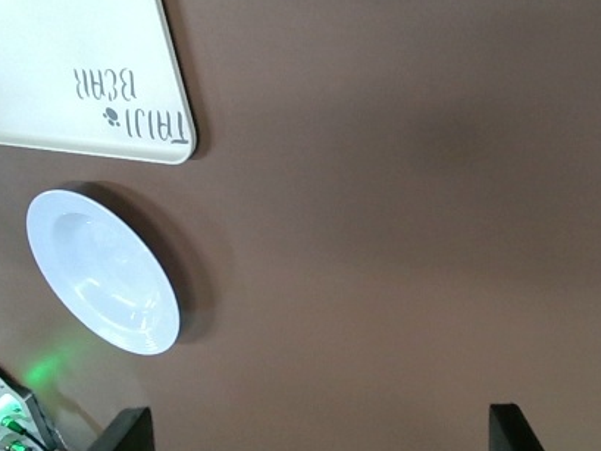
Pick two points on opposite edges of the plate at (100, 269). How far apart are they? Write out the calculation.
Actual span ~ 21.6 cm
Opposite edges: (38, 197), (167, 347)
Span in pixels = sqrt((167 - 38)**2 + (347 - 197)**2) = 198 px
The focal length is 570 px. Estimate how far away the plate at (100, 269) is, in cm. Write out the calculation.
Depth = focal length * actual span / span in pixels = 570 * 21.6 / 198 = 62.2 cm
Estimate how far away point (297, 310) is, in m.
0.559
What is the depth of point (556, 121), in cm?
35.5
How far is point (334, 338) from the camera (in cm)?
55.5
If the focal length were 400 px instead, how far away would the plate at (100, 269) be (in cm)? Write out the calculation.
Depth = focal length * actual span / span in pixels = 400 * 21.6 / 198 = 43.6 cm
